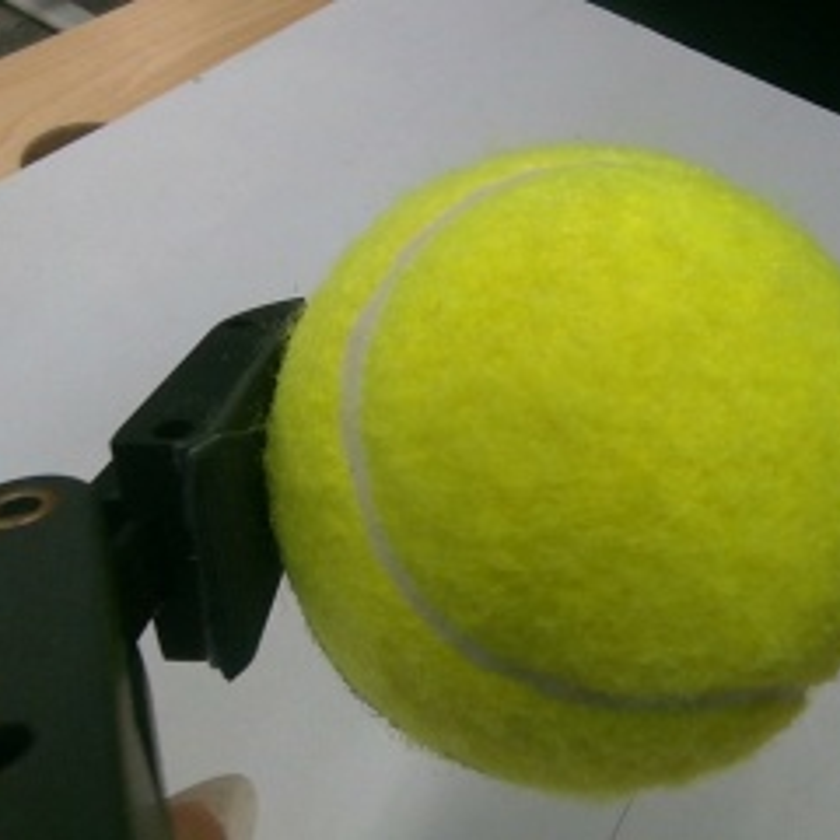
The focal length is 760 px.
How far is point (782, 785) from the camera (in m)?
0.194
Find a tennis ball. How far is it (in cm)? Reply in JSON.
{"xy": [589, 428], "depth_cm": 4.9}
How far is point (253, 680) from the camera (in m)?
0.193
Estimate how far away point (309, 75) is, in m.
0.354
